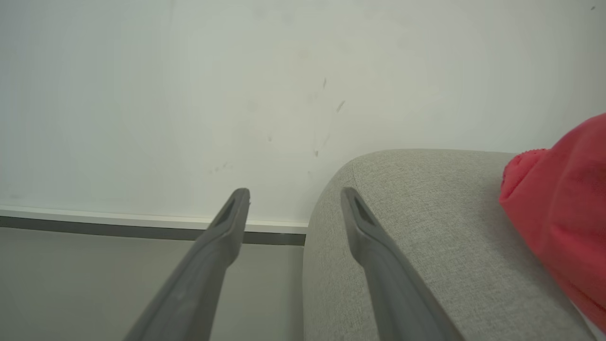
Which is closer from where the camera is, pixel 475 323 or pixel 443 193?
pixel 475 323

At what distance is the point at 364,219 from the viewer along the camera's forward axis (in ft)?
0.30

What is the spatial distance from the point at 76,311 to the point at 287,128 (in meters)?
0.48

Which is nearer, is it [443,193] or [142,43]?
[443,193]

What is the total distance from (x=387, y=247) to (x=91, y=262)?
0.61 m

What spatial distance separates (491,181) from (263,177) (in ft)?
1.14

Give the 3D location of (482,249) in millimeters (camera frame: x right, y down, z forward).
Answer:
(110, 38, 139)

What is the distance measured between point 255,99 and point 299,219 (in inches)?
10.25

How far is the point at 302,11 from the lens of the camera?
310mm

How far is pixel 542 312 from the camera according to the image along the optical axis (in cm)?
10.4

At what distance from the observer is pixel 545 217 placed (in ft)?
0.37

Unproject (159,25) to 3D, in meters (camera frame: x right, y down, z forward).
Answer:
(-0.204, -0.230, 0.313)

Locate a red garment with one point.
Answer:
(563, 208)

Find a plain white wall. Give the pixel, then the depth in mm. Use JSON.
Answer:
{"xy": [189, 94], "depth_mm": 363}

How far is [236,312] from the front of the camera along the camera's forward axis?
0.41 m

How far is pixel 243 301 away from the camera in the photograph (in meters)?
0.43

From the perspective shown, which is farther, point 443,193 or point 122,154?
point 122,154

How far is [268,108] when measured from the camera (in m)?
0.38

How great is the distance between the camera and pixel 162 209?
1.569ft
